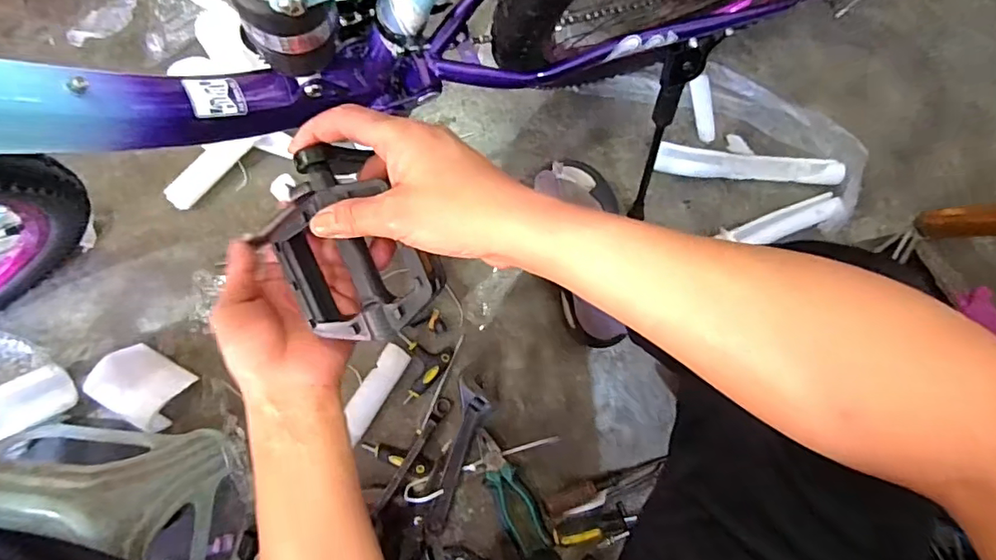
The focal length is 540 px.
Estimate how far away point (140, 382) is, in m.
0.696
